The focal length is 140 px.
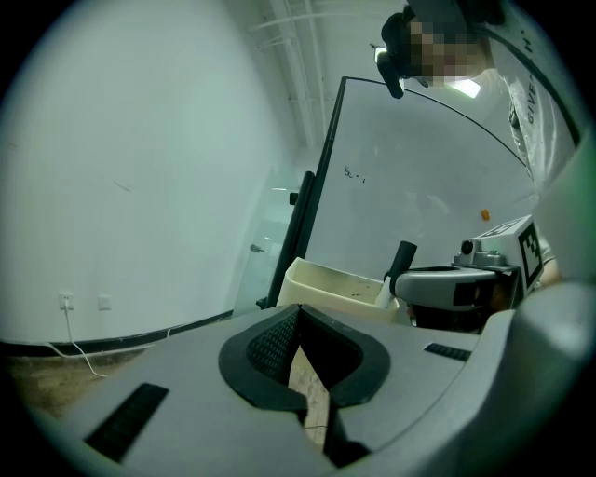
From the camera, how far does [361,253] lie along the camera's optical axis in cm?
22.2

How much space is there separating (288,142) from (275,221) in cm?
146.0

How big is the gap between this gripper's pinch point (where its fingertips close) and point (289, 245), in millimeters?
129

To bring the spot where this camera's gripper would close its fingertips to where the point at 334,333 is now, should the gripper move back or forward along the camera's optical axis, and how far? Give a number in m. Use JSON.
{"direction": "back", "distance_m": 0.043}

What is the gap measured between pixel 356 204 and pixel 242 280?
2.03 m

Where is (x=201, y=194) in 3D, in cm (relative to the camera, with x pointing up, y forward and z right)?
(38.0, 106.9, -85.6)

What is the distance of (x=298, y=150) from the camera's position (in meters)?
2.67

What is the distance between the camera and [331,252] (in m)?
0.23

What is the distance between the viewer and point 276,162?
2065 mm

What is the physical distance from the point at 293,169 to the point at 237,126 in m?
1.56

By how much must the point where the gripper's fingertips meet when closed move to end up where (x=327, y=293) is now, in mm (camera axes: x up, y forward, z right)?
(1, 14, 19)

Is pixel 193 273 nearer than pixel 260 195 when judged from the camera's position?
Yes

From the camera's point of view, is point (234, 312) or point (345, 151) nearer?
point (345, 151)

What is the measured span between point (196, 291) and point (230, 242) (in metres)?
0.66

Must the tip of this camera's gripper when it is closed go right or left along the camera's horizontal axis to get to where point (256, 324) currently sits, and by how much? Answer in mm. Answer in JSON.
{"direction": "left", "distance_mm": 33}

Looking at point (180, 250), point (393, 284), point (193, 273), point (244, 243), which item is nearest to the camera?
point (393, 284)

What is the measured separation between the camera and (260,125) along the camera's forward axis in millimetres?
1480

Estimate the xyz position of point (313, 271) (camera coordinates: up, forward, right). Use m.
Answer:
(-0.043, 0.174, 0.019)

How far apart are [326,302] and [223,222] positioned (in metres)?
1.54

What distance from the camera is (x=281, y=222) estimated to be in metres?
2.26

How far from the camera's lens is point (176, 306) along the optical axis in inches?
38.97

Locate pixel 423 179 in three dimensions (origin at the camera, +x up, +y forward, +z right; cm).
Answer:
(12.7, 23.5, 27.3)

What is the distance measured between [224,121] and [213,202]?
31.42 inches

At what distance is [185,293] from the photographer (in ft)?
3.57

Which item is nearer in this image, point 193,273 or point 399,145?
point 399,145

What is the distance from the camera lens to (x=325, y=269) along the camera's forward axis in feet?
0.56

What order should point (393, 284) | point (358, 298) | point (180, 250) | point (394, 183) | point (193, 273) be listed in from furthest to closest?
point (193, 273)
point (180, 250)
point (394, 183)
point (358, 298)
point (393, 284)
